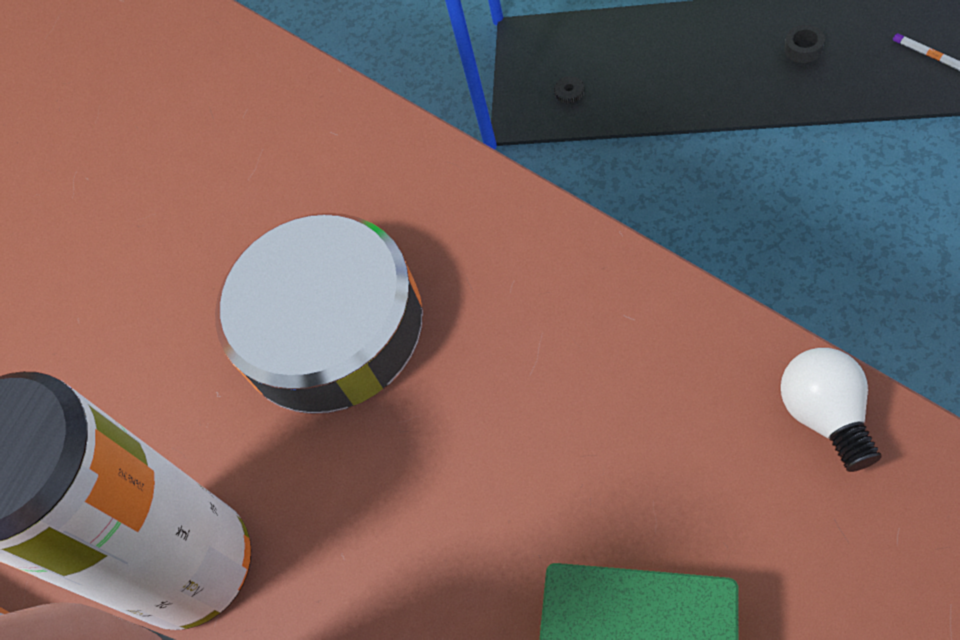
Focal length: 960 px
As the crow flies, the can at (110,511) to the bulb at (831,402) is 24.9 cm.
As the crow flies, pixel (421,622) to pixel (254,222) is 21.3 cm.
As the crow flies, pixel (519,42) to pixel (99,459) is 118.2 cm.
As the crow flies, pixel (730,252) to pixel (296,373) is 86.6 cm.
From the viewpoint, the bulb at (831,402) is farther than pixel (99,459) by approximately 6.8 cm.
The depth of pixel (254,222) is 46.9 cm.
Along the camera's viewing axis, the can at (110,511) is 28.9 cm out.
